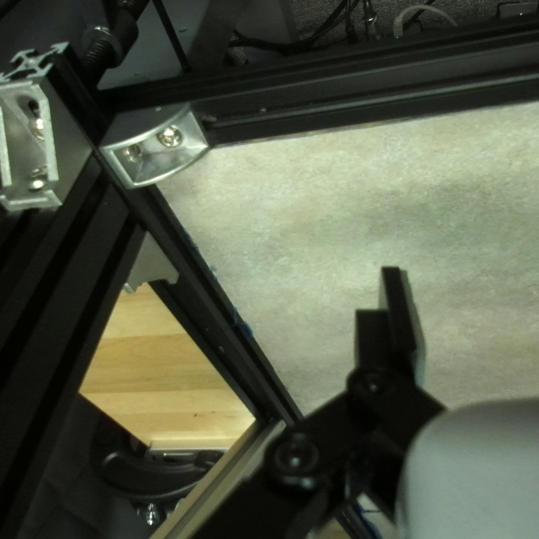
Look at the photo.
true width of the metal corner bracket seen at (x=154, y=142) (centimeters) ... 3.5
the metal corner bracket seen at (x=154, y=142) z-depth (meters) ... 0.193
